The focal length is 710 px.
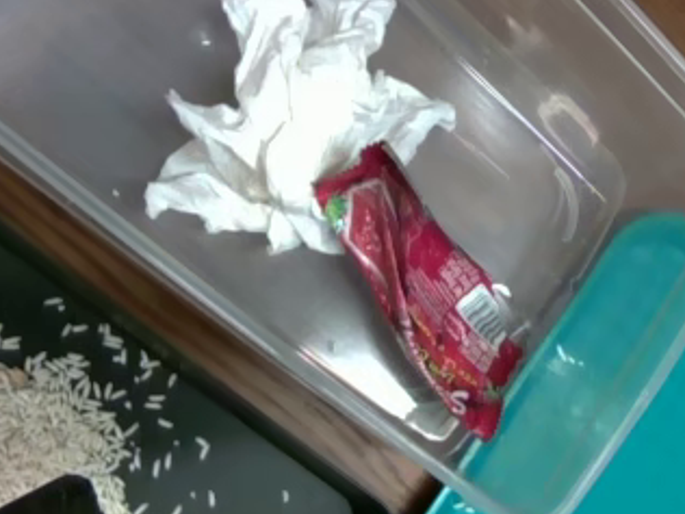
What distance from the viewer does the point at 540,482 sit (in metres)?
0.259

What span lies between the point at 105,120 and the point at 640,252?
26.5cm

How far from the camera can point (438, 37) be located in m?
0.349

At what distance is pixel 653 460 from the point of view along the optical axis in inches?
14.24

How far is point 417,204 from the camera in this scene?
0.937 ft

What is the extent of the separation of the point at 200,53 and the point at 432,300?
0.493 feet

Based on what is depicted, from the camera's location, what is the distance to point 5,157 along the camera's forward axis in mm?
302

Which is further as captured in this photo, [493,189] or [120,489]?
[493,189]

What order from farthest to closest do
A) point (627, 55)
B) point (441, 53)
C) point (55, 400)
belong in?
1. point (441, 53)
2. point (55, 400)
3. point (627, 55)

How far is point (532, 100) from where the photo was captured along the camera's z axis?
35.3 cm

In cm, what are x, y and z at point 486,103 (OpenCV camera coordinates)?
(7.3, -7.8, 35.2)

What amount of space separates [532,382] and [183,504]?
17.0cm

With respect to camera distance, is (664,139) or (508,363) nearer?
(664,139)

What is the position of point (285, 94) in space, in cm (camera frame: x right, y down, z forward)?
(-2.1, -6.3, 28.0)

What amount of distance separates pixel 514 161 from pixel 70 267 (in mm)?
211

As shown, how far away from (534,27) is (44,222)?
22.8 cm

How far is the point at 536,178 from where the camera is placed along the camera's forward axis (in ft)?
1.165

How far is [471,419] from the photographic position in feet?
1.023

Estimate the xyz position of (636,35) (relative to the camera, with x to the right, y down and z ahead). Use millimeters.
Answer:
(116, -88, 267)

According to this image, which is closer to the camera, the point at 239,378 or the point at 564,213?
the point at 239,378

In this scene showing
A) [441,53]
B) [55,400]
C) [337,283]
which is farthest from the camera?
[441,53]

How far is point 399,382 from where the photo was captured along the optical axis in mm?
330

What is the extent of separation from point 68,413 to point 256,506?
87mm
